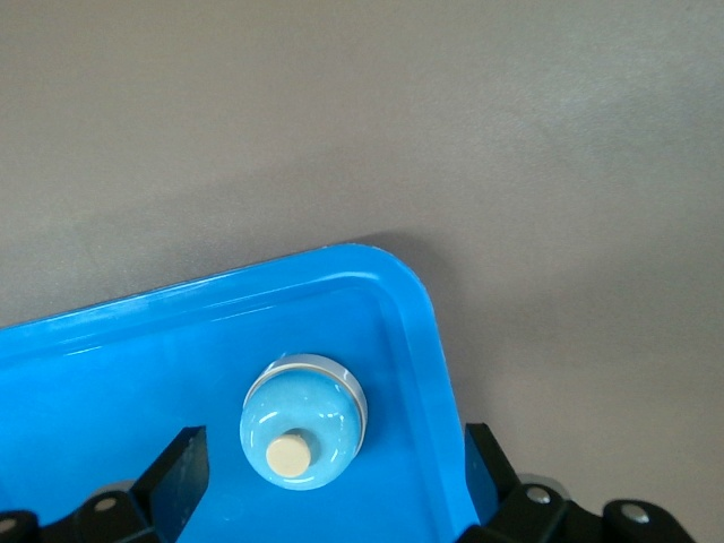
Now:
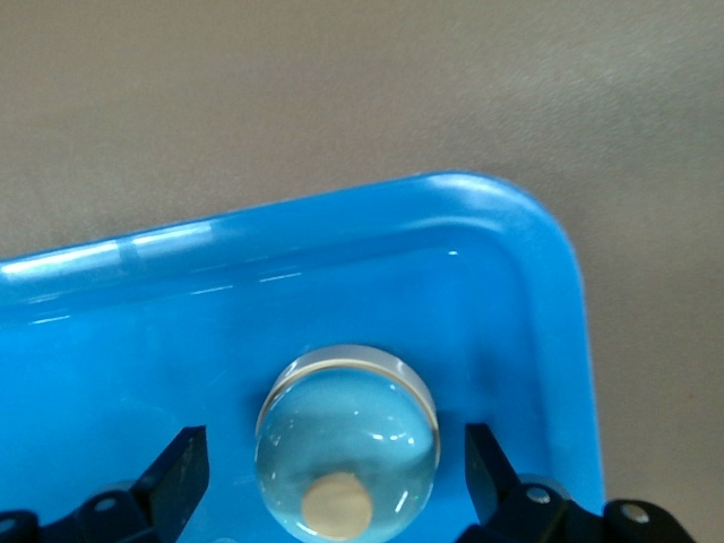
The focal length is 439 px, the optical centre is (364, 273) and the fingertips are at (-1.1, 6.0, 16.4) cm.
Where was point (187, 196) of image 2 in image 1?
[191, 259]
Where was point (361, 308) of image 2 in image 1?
[310, 328]
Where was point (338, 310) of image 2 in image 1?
[296, 330]
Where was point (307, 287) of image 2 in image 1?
[278, 316]
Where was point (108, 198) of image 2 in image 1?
[139, 263]
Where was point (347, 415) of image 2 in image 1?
[297, 399]
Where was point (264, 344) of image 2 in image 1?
[249, 355]
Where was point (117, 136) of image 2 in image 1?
[143, 223]
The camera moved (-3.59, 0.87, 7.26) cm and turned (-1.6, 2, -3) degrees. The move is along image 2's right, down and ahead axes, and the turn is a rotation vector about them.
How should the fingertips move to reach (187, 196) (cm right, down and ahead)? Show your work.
In image 1: (191, 259)
Lens distortion: small
Without the rotation = (191, 259) rotated by (1.6, -2, 3) degrees = (174, 237)
Shift in y = 237 - 196 = 41 px
Pixels from centre = 237 - 273 = -36 px
Depth = (focal length × move down - pixels from centre × move ahead) / shift = (439 × 0.87 - (-36) × 7.26) / 41 = (381.93 - (-261.36)) / 41 = 643.29 / 41 = 15.7 cm
Right of the camera = (x - centre x) × depth / focal length = (187 - 364) × 15.7 / 439 = -6.3 cm
Down from the camera = (y - centre y) × depth / focal length = (196 - 273) × 15.7 / 439 = -2.8 cm
From the fingertips = (right, down, depth) - fingertips = (-6.3, -2.8, 15.7) - (-1.1, 6.0, 16.4) = (-5.2, -8.8, -0.7) cm
Between the fingers? no
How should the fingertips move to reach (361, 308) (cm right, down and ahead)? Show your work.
In image 1: (310, 328)
Lens distortion: small
Without the rotation = (310, 328) rotated by (1.6, -2, 3) degrees = (292, 313)
Shift in x = 292 - 361 = -69 px
Pixels from centre = 292 - 364 = -72 px
Depth = (focal length × move right - pixels from centre × move ahead) / shift = (439 × (-3.59) - (-72) × 7.26) / (-69) = (-1576.01 - (-522.72)) / (-69) = -1053.29 / (-69) = 15.3 cm
Right of the camera = (x - centre x) × depth / focal length = (361 - 364) × 15.3 / 439 = -0.1 cm
Down from the camera = (y - centre y) × depth / focal length = (308 - 273) × 15.3 / 439 = 1.2 cm
From the fingertips = (right, down, depth) - fingertips = (-0.1, 1.2, 15.3) - (-1.1, 6.0, 16.4) = (1.0, -4.8, -1.1) cm
Between the fingers? no
